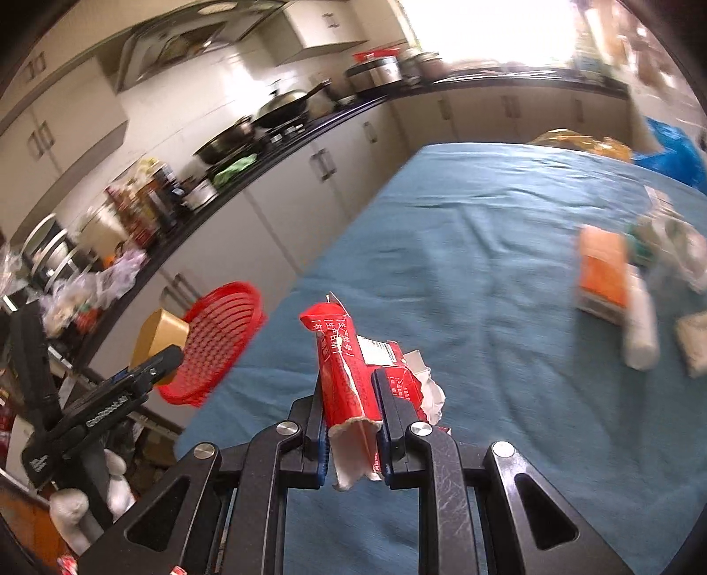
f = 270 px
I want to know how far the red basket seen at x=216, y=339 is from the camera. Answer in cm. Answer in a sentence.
The red basket seen at x=216, y=339 has a depth from the camera of 43.9 centimetres.
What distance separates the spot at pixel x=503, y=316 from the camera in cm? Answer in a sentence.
The estimated depth of the spot at pixel x=503, y=316 from the camera is 19.5 centimetres.
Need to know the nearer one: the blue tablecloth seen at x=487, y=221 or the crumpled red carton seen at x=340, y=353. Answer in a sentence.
Of the blue tablecloth seen at x=487, y=221 and the crumpled red carton seen at x=340, y=353, the camera is closer to the crumpled red carton.
